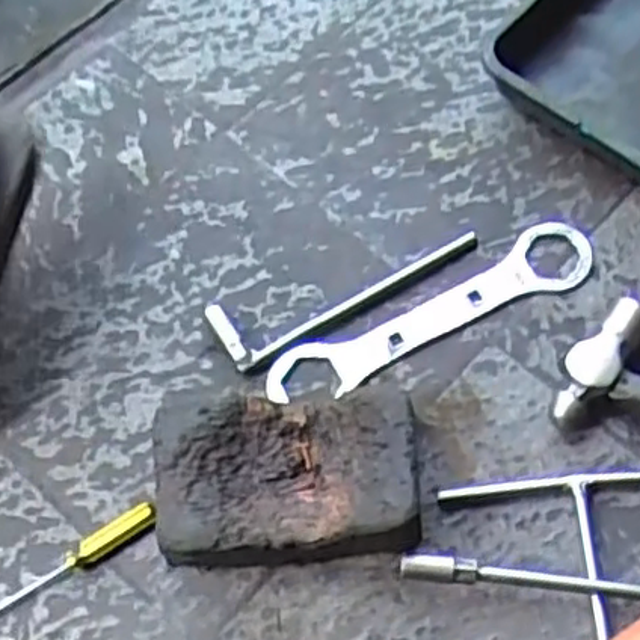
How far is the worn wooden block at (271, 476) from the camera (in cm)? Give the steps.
Edge pixels: (154, 482), (417, 475)
True span parallel to the image plane: about 17.9 cm
Apparent span = sqrt((417 - 154)^2 + (482 - 475)^2) = 263 px
Focal length: about 930 px
Distance from the camera = focal length * true span / apparent span = 930 * 17.9 / 263 = 63.3 cm
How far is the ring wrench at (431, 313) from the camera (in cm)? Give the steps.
Edge pixels: (263, 392), (588, 241)
True span parallel to the image plane: about 27.5 cm
Apparent span = sqrt((588 - 263)^2 + (392 - 241)^2) = 358 px
Distance from the camera = focal length * true span / apparent span = 930 * 27.5 / 358 = 71.4 cm
